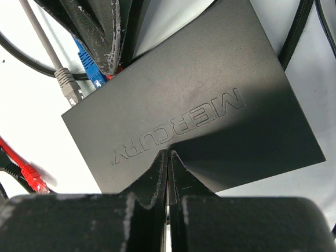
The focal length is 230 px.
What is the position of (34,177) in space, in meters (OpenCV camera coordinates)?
(-0.148, 0.057, 0.250)

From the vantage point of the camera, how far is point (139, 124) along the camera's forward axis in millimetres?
163

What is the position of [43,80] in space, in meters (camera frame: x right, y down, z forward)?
(-0.122, -0.045, 0.221)

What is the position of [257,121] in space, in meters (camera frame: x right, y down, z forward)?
(0.052, -0.003, 0.130)

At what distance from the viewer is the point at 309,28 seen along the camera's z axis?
132mm

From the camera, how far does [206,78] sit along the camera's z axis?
0.447 ft

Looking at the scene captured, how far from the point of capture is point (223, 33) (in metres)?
0.13

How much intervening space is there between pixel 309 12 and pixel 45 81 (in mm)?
222

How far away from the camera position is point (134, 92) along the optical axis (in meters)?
0.16

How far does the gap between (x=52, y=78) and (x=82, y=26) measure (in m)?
0.10

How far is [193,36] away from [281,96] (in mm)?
60

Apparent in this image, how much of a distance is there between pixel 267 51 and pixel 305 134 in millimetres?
50

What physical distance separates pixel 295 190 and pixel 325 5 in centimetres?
11.8

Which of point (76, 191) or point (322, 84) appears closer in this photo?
point (322, 84)

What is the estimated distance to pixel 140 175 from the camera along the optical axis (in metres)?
0.17

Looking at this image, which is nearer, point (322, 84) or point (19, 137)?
point (322, 84)

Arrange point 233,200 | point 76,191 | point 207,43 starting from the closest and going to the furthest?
point 233,200, point 207,43, point 76,191

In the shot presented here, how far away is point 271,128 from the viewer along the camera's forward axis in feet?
0.42

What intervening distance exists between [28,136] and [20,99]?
0.135ft

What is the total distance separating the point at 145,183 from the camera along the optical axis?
0.09 m

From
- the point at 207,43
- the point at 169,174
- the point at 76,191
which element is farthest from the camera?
the point at 76,191

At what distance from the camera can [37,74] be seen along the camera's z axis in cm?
22.2

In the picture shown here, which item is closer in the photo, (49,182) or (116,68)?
(116,68)
